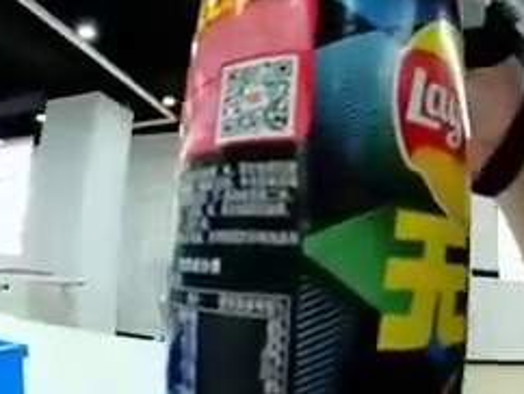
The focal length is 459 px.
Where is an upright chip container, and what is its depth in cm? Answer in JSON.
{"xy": [308, 306], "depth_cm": 6.8}
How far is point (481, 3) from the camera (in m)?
0.204
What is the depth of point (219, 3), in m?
0.080
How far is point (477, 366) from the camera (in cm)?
441.8
